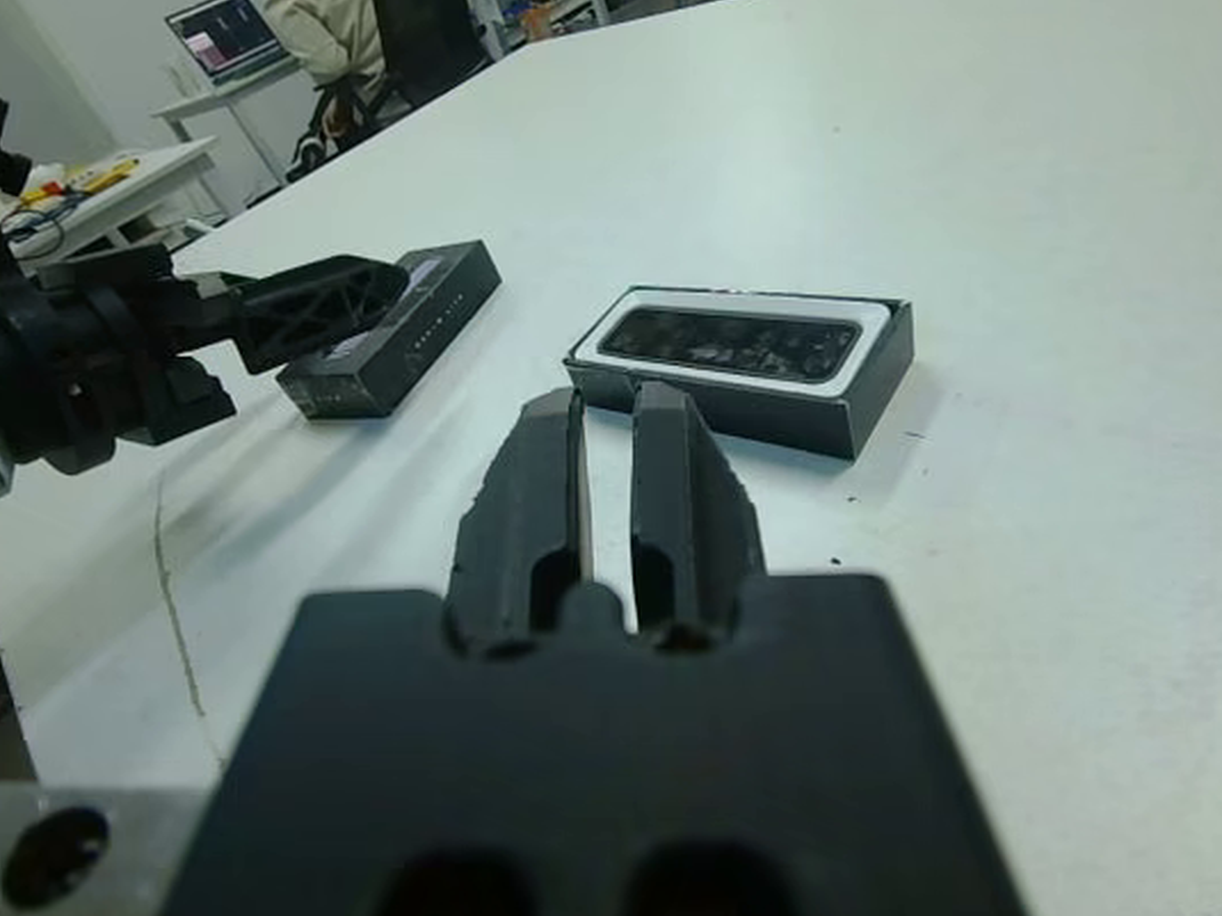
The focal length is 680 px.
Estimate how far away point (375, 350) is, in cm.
29.4
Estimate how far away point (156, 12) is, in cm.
316.8
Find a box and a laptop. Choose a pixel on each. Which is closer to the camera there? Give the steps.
Box: at (355, 380), depth ~ 28.7 cm
Laptop: at (224, 28), depth ~ 252.3 cm
Compare the depths: 28.7 < 252.3
Closer: box
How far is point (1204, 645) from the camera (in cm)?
12.7
